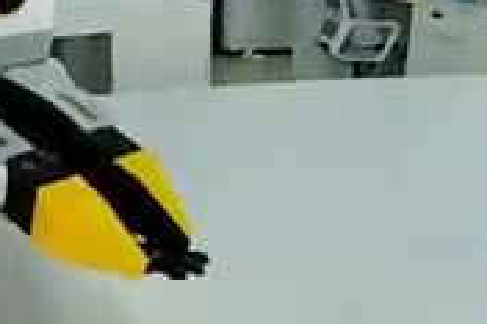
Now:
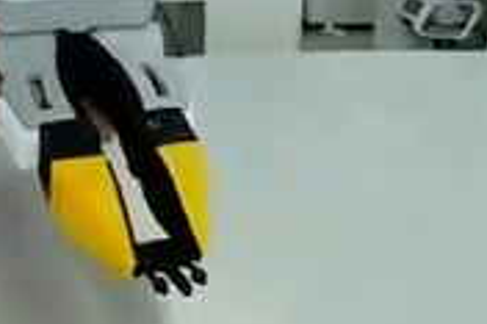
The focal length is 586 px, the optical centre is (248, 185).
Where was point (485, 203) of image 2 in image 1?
[325, 263]
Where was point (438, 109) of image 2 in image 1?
[302, 149]
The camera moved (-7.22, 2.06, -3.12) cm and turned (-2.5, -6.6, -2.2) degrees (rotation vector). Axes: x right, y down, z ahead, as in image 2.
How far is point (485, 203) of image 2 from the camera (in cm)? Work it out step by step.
Same point in image 1: (325, 263)
Lens distortion: too large to triangulate
Estimated depth ≈ 35.1 cm
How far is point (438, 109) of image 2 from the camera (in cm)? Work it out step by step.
Same point in image 1: (302, 149)
Lens distortion: too large to triangulate
Estimated depth ≈ 52.5 cm
